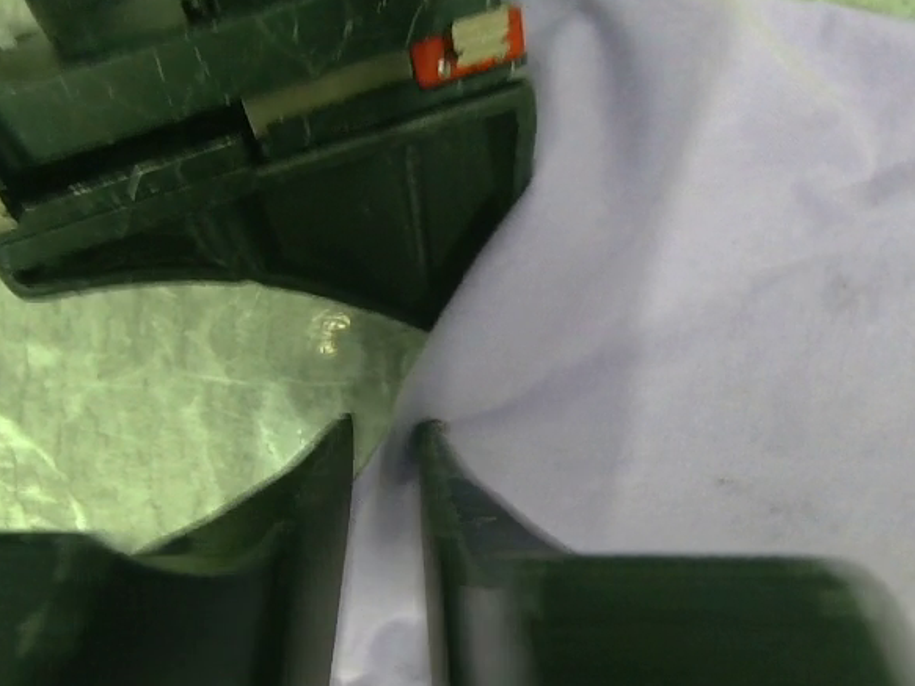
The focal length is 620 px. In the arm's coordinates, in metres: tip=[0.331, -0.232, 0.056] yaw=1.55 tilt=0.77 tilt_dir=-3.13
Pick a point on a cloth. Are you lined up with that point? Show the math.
Cloth: at (669, 363)
Where the gripper would land, going straight down: (393, 413)
Gap right in the image ≈ 0.081 m
Gap up in the image ≈ 0.016 m
Image right, in the arm's axes = (cos(yaw), sin(yaw)) = (cos(1.55), sin(1.55)) = (0.021, 1.000)
Image up, in the arm's axes = (-sin(yaw), cos(yaw)) = (-1.000, 0.021)
Move = gap right × image right + gap up × image up = 0.081 × (0.021, 1.000) + 0.016 × (-1.000, 0.021) = (-0.014, 0.081) m
Target = tip + move = (0.331, -0.232) + (-0.014, 0.081) = (0.317, -0.151) m
Distance to move = √((-0.014)² + 0.081²) = 0.082 m
Lined up (within 0.02 m)? 0.082 ≥ 0.02, so no
